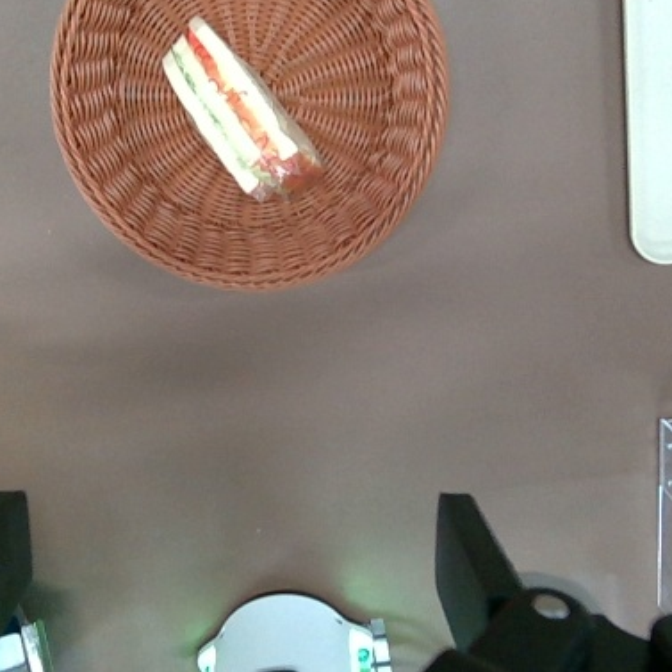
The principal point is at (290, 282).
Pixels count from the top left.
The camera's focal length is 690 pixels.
Position of the sandwich w.r.t. the fingertips, camera axes x right, y down, z forward, in centimeters.
(-2.0, -16.5, 30.0)
